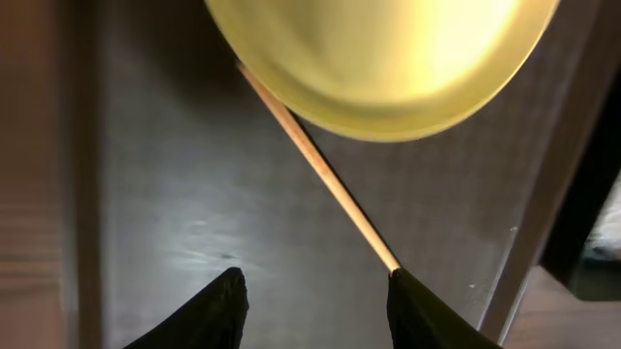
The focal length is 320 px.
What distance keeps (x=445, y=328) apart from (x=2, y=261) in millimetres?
204

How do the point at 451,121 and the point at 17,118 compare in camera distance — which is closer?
the point at 17,118

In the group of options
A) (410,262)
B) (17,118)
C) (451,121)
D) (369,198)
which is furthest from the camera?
(410,262)

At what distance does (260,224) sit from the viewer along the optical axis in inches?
7.32

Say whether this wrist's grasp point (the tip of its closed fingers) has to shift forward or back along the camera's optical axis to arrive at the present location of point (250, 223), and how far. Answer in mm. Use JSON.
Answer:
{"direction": "forward", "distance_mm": 89}

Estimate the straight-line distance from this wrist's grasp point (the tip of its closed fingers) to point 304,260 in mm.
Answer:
108

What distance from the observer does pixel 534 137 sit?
0.723 ft

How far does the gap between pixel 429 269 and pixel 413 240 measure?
1.23 inches

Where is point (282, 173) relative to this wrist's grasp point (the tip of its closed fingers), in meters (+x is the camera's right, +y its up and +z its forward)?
(-0.016, 0.035, 0.085)

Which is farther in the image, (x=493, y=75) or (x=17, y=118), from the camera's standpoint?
(x=493, y=75)

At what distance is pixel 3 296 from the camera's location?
0.161 meters

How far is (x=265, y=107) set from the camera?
0.545ft

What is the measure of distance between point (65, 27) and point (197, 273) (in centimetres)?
13.7

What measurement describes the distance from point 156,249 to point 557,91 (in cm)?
27.5

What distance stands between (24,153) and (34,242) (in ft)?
0.151

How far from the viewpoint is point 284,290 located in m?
0.205

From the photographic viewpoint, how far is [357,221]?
0.203 meters

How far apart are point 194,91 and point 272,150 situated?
0.049m

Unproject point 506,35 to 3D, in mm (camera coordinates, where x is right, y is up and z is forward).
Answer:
(113, 82, 183)

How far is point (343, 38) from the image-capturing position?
166 mm

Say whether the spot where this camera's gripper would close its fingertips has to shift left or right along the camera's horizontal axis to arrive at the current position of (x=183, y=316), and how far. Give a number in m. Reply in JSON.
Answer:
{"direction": "left", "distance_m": 0.026}

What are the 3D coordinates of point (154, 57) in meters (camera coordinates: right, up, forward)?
(-0.074, 0.055, 0.146)

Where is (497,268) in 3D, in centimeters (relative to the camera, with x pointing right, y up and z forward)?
(14.7, -7.5, 25.0)

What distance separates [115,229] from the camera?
0.541 ft

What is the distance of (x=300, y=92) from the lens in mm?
166

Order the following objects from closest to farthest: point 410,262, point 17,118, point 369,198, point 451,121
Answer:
point 17,118 → point 451,121 → point 369,198 → point 410,262

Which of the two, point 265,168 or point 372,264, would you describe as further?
point 372,264
